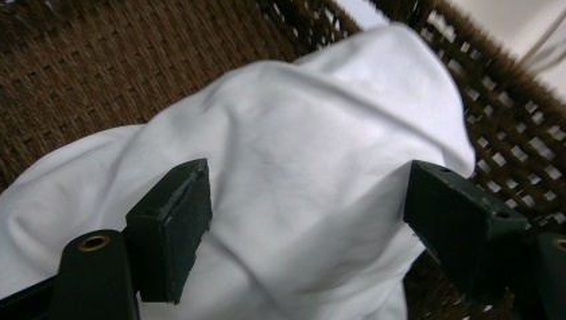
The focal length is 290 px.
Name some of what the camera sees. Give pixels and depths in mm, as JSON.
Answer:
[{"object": "cloth", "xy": [299, 153], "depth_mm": 111}]

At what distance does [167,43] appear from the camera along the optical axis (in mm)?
242

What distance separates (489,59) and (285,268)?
142mm

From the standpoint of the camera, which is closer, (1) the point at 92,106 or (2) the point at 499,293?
(2) the point at 499,293

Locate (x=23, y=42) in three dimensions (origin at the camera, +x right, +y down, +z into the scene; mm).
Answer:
(-201, -92, 226)

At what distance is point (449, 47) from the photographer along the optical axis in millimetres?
160

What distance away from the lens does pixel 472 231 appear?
0.069m

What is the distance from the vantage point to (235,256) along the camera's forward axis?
0.102 metres

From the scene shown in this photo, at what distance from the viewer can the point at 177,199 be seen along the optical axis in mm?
75

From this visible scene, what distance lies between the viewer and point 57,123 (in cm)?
21.3

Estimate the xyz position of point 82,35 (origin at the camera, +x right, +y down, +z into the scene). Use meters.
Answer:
(-0.161, -0.100, 0.234)

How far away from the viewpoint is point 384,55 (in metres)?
0.123

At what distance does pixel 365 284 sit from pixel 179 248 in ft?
0.256

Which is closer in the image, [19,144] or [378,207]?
[378,207]

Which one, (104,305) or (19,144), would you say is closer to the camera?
(104,305)

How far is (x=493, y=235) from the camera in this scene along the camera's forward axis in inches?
2.52

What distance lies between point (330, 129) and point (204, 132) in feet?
0.187

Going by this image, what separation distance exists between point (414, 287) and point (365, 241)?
0.145 metres
